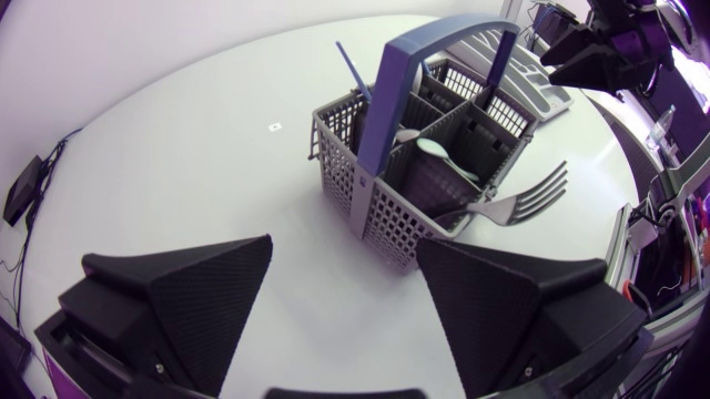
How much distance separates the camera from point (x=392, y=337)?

0.207 m.

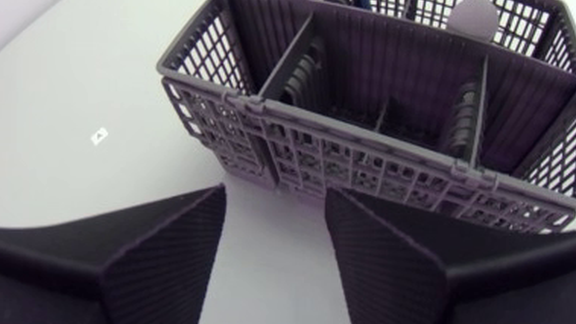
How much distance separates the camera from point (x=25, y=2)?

0.428 m.

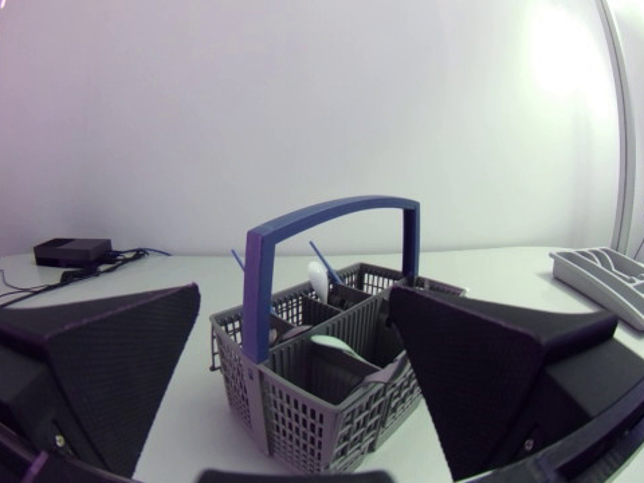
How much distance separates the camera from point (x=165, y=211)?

0.749 m.

